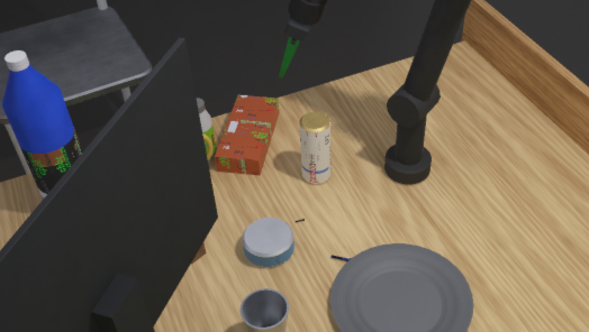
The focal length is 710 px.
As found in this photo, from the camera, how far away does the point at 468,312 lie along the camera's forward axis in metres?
1.069

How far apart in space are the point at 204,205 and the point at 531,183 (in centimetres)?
61.6

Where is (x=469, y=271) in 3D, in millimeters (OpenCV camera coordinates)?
(285, 173, 1143)

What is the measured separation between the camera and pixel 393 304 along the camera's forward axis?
3.612ft

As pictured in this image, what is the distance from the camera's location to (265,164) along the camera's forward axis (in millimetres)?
1347

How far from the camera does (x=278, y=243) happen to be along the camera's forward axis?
116.1 centimetres

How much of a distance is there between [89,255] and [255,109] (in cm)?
68.6

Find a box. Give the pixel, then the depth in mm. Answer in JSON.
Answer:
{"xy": [247, 135], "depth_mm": 1349}

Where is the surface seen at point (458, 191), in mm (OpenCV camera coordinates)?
(296, 46, 1273)

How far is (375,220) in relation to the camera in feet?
4.045

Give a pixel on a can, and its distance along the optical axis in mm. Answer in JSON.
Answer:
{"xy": [315, 147], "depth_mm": 1234}

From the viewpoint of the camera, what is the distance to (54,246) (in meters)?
0.700

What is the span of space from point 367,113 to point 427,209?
0.918 ft

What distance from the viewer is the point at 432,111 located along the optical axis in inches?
56.50

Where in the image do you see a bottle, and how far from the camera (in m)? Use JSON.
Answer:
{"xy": [39, 122], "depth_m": 1.124}

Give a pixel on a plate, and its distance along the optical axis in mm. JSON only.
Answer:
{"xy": [401, 302], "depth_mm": 1103}

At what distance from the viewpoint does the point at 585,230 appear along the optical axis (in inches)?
46.95
